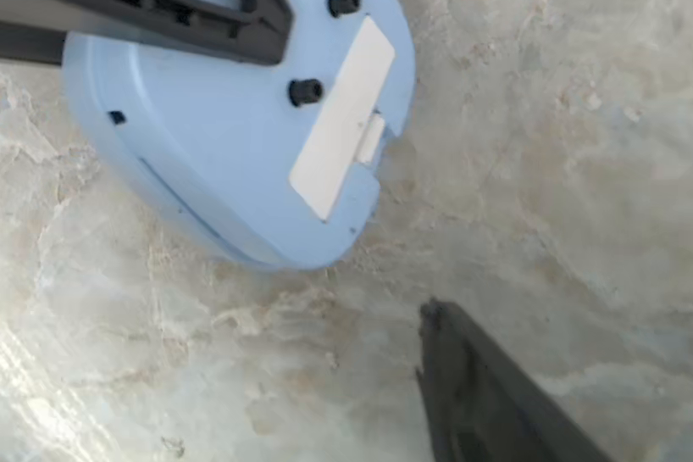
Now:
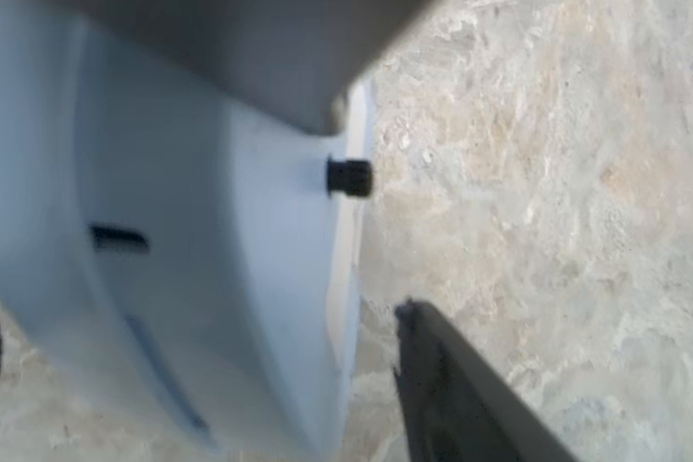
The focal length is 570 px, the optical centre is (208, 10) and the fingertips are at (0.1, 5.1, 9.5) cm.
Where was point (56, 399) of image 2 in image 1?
[248, 359]
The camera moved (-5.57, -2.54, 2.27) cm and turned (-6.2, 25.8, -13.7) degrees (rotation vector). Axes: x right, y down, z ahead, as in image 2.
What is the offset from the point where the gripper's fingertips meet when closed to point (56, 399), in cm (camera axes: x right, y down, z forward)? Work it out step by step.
In image 1: (248, 359)
Lens distortion: small
With the camera's turn undone = (248, 359) rotated by (6.2, -25.8, 13.7) degrees = (-96, 278)
Parallax in x = -96 - 56 = -152 px
Pixels from centre = -96 - 208 = -304 px
Depth = (focal length × move right - pixels from centre × move ahead) / parallax = (570 × (-5.57) - (-304) × 2.27) / (-152) = (-3174.9 - (-690.08)) / (-152) = -2484.82 / (-152) = 16.3 cm
Right of the camera ≈ -4.3 cm
Down from the camera ≈ 10.4 cm
Offset = (right, down, depth) - fingertips = (-4.3, 10.4, 16.3) - (0.1, 5.1, 9.5) = (-4.4, 5.3, 6.8) cm
Would closing now pinch that exact spot? no
